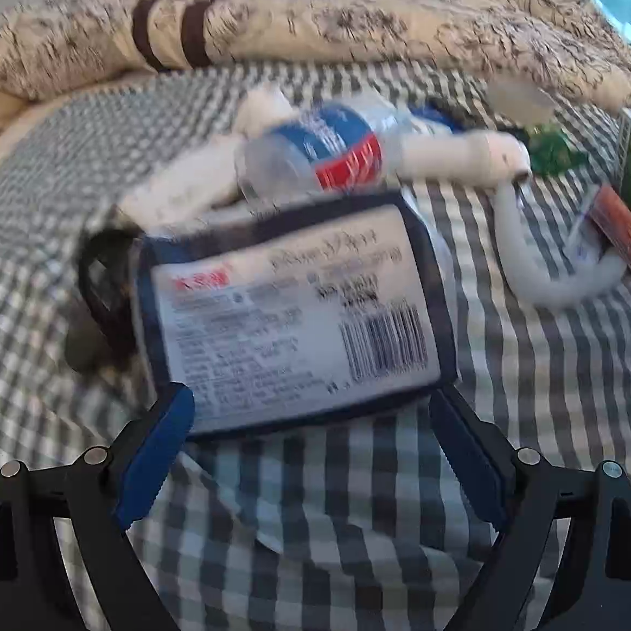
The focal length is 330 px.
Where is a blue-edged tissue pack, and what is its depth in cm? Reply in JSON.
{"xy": [292, 306], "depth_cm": 11.8}
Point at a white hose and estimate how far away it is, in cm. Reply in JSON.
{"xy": [534, 283], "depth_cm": 15.5}
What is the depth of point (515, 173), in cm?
18.6
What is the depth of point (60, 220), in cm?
20.3
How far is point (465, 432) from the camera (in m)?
0.078
